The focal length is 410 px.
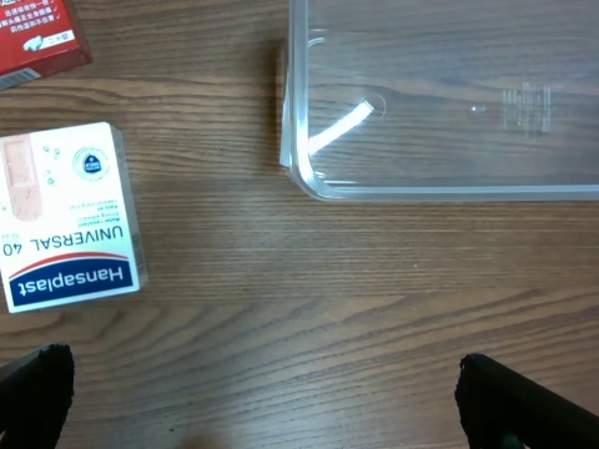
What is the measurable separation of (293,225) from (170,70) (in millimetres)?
140

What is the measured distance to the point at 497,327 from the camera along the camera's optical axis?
1.104 ft

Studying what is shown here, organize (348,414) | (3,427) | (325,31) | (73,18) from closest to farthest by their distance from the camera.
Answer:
1. (3,427)
2. (73,18)
3. (325,31)
4. (348,414)

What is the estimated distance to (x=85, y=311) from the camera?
0.273 meters

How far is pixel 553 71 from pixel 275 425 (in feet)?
1.140

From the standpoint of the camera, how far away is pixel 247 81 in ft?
0.938

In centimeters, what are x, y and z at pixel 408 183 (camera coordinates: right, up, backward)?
(8.1, 3.1, -31.4)

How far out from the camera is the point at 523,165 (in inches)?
13.04

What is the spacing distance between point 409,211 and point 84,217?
0.751ft

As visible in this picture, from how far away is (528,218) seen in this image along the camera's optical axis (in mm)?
336

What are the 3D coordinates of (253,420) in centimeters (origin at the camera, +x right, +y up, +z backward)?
(-3.5, -14.8, -30.2)

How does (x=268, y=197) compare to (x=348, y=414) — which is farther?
(x=348, y=414)

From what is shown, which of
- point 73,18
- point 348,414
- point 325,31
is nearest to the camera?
point 73,18

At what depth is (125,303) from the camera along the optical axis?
0.278 m

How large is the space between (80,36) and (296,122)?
0.162 m

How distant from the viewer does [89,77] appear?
264 millimetres

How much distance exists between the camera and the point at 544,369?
347 mm

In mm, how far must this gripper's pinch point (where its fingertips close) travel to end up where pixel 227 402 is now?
229

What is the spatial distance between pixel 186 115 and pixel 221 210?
71mm

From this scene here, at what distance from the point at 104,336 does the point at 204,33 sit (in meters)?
0.226

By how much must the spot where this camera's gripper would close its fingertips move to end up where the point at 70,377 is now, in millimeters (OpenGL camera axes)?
(-45, -2, 4)

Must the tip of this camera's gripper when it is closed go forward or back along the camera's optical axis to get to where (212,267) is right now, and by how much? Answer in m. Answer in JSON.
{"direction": "forward", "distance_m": 0.194}

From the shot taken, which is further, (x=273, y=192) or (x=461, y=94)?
(x=461, y=94)

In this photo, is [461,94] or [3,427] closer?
[3,427]

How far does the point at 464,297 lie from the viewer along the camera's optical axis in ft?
1.080

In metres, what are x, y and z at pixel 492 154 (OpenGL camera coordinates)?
(0.148, 0.054, -0.325)

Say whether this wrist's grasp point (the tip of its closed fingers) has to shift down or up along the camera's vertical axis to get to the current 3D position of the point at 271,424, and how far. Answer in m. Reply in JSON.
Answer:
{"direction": "down", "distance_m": 0.118}
